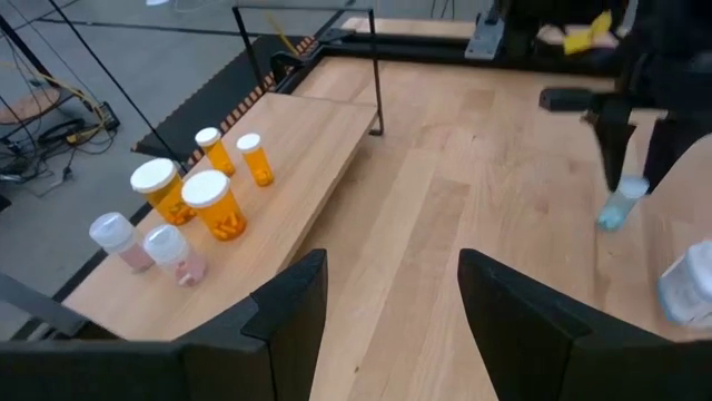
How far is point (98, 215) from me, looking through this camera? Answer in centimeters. 176 cm
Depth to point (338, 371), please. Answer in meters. 0.33 m
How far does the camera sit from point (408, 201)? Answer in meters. 0.45 m
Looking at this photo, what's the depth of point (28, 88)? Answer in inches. 96 in
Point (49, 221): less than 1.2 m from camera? No
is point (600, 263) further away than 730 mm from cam No
